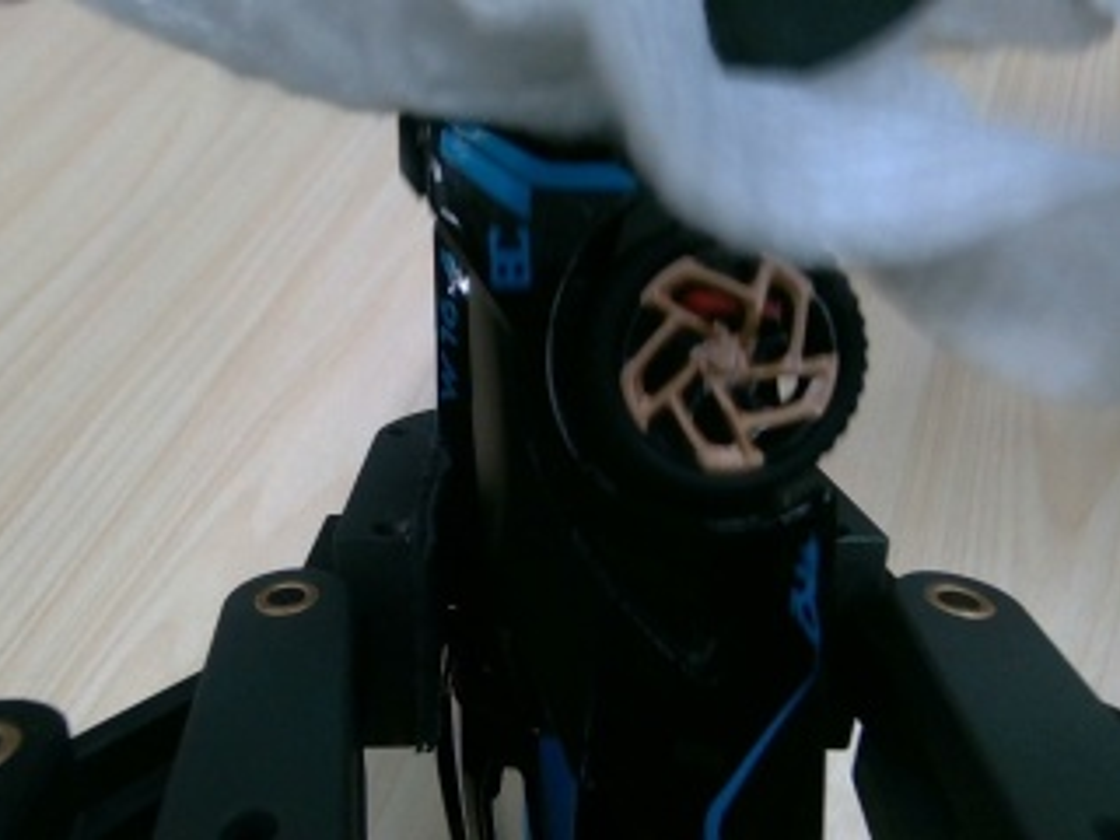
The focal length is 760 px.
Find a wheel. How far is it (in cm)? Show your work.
Location: (705, 337)
Edges: (552, 332), (848, 419)
Size in pixels = √((848 − 552)² + (419 − 332)²) = 309 px
Physical size ≈ 2.8 cm
Distance = focal length × physical size ÷ size in pixels = 760 × 2.8 ÷ 309 = 6.9 cm
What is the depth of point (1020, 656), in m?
0.063
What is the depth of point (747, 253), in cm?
6.8
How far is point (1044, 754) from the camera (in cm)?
5.2
